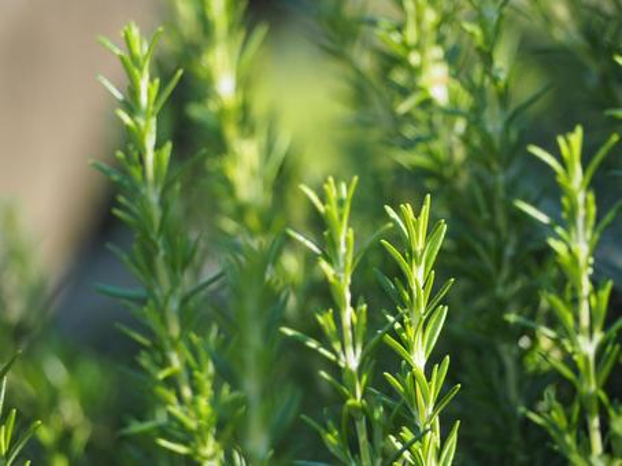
Depth reading at the rosemary sprig located at (162,266)? Roughly is fine.
Roughly 496 mm.
